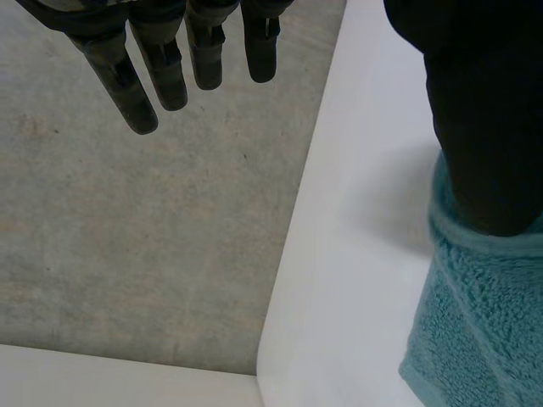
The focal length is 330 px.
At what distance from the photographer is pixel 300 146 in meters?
0.550

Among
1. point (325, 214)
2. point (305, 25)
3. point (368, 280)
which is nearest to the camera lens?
point (368, 280)

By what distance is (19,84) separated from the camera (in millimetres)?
458

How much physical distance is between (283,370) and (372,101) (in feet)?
1.137

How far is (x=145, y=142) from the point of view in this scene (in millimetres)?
500

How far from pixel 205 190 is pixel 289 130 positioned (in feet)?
0.548

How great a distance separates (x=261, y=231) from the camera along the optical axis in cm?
55.2

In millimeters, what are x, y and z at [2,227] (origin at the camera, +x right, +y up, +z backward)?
(-386, -31, -473)

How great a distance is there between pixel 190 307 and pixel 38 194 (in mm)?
281

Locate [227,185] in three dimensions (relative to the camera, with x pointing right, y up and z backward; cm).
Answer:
(-7.1, 3.4, -53.3)

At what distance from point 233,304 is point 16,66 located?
1.542 ft

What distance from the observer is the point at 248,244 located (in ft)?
1.803

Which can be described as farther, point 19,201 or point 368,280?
point 19,201

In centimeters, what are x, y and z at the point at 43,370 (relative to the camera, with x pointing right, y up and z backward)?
(-31.1, -22.5, -45.0)

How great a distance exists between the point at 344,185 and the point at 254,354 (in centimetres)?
35.6

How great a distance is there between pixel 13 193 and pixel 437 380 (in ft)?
1.821

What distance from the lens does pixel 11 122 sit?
0.461m

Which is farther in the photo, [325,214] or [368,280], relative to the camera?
[325,214]

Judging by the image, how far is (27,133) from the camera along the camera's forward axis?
18.35 inches

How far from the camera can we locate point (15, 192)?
47.2cm

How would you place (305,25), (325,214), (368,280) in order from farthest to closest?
1. (305,25)
2. (325,214)
3. (368,280)

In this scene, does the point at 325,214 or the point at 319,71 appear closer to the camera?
the point at 325,214

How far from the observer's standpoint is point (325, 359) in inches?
12.78
